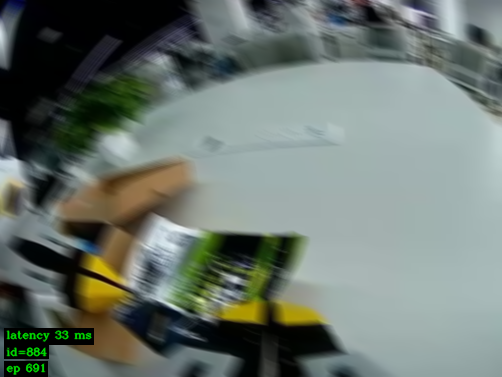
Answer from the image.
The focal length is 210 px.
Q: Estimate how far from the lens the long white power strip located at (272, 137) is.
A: 36.3 centimeters
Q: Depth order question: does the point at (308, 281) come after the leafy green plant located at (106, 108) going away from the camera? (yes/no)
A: no
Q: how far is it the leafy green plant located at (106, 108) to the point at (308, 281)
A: 70.0 centimeters
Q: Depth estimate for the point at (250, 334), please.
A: 6.9 centimeters
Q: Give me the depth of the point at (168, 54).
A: 485.7 centimeters
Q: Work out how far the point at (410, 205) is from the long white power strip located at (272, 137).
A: 25.3 centimeters
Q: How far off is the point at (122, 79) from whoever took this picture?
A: 51.8 centimeters
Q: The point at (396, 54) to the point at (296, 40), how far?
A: 170.2 centimeters
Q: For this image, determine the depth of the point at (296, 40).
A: 73.4 centimeters
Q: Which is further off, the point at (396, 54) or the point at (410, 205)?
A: the point at (396, 54)
